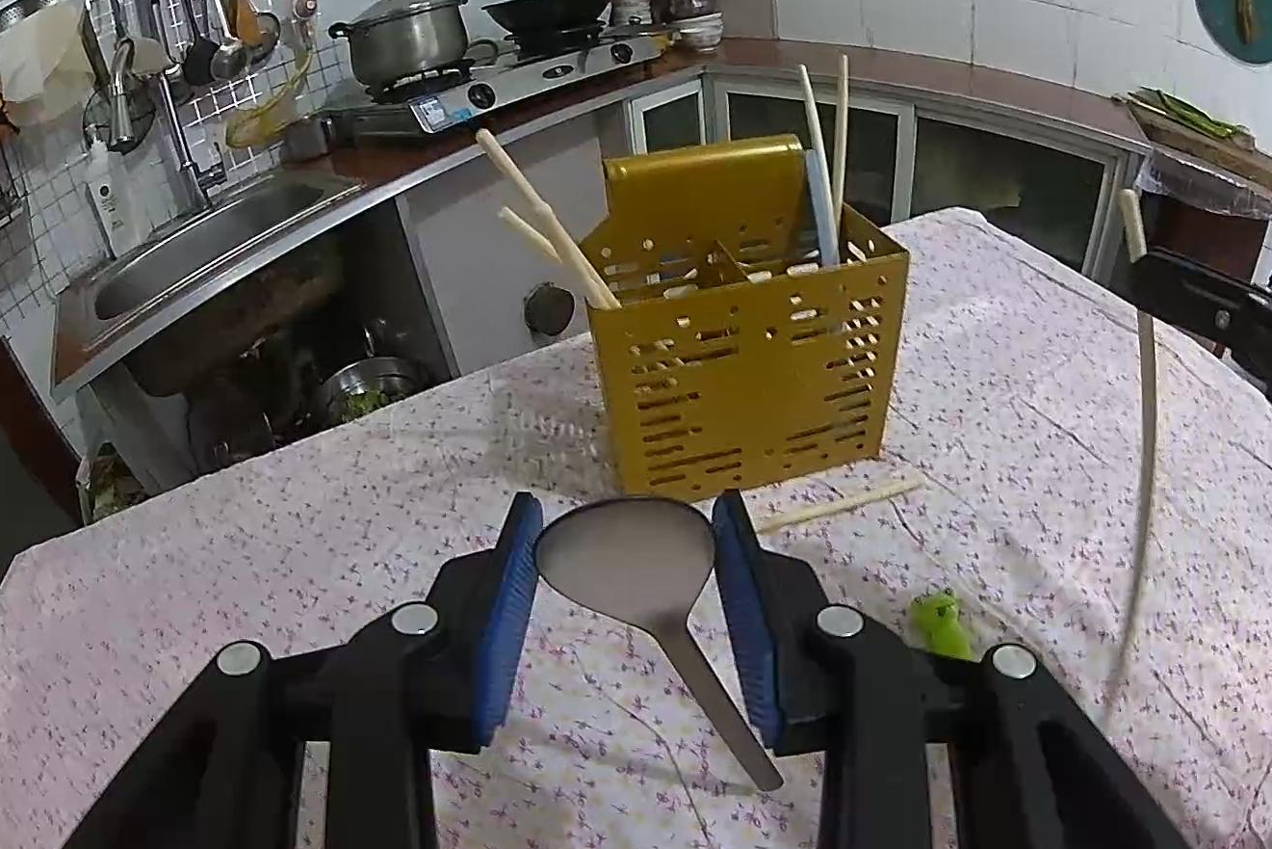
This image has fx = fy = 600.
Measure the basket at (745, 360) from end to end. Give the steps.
Real size ≈ 18.2 cm
Opposite edges: (725, 143), (779, 478)
Size in the image = √((779 - 725)² + (478 - 143)²) = 339 px
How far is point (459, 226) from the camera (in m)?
1.05
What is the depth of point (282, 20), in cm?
102.6
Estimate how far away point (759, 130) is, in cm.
141.9
